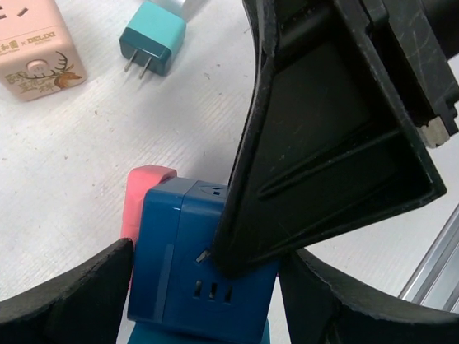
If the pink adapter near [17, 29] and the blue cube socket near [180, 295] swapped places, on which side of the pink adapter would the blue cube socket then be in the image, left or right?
left

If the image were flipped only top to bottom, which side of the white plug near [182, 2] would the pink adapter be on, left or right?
left

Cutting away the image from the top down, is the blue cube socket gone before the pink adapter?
no

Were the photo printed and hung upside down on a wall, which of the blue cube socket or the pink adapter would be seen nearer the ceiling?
the blue cube socket

